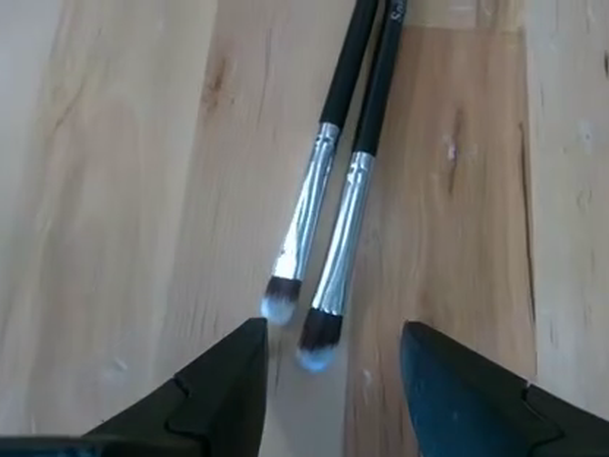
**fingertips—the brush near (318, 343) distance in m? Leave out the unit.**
0.006

